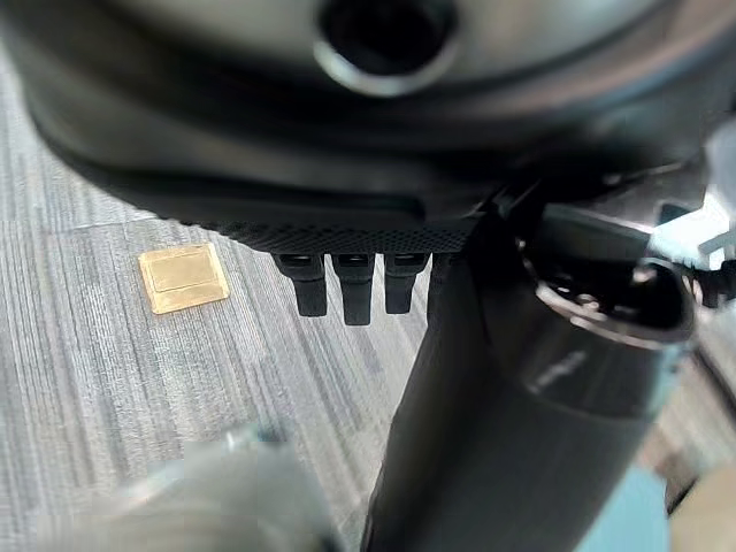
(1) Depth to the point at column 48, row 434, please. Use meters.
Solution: About 0.468 meters
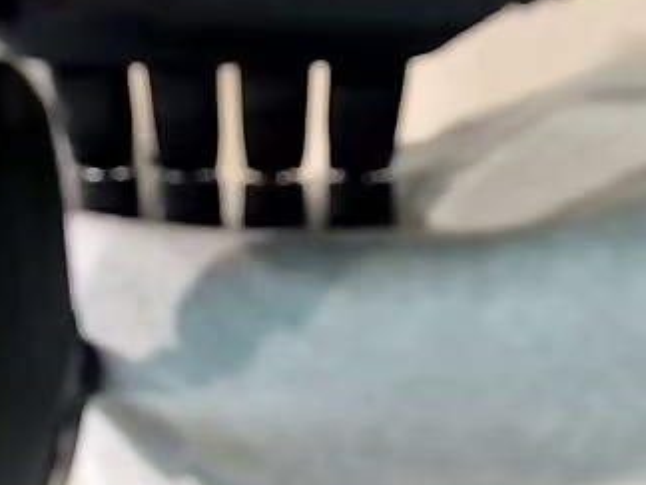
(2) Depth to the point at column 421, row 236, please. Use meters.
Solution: About 0.120 meters
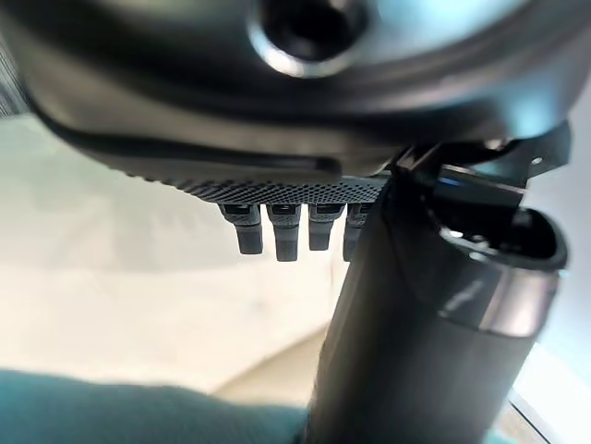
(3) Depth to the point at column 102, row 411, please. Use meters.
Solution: About 0.064 meters
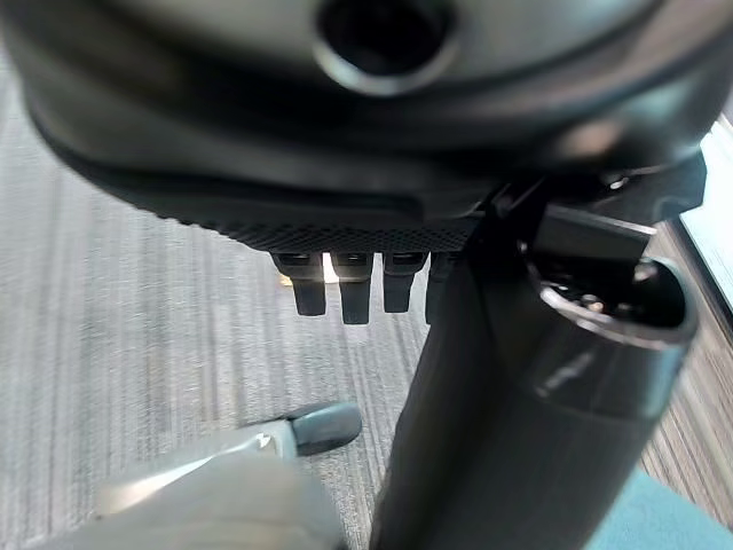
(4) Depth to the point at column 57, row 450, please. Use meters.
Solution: About 0.494 meters
